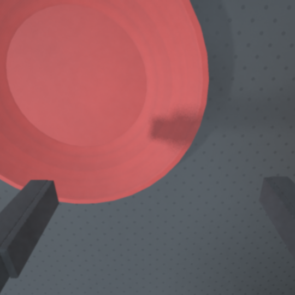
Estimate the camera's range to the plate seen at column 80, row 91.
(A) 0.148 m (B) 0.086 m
(A) 0.148 m
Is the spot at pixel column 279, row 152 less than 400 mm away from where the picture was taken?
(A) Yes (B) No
(A) Yes
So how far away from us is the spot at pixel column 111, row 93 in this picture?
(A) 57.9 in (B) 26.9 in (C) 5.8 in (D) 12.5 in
(C) 5.8 in
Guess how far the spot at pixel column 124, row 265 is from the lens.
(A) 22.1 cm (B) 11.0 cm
(A) 22.1 cm
